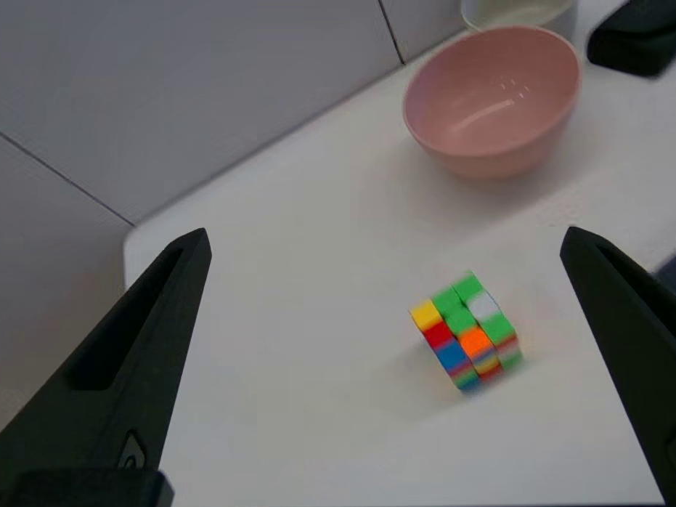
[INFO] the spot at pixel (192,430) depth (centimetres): 43.5
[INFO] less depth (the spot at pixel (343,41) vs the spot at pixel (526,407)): spot at pixel (526,407)
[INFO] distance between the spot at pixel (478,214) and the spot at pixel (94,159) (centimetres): 42.1
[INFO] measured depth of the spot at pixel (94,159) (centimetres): 53.4
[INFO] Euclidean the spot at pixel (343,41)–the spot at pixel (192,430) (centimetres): 43.0
